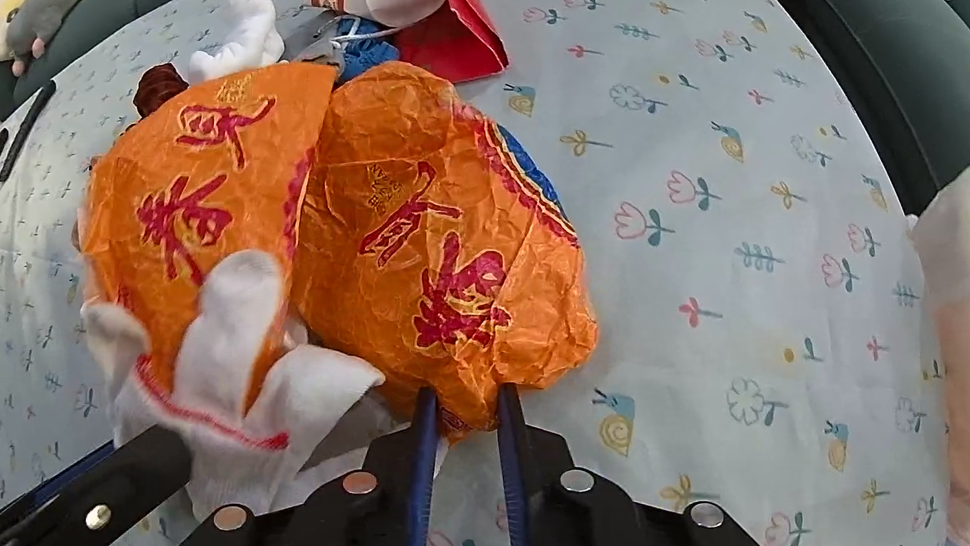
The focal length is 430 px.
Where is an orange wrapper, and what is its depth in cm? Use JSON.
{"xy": [440, 260], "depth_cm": 11.5}
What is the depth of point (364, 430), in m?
0.131
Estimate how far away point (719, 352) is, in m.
0.129
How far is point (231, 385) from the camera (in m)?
0.103
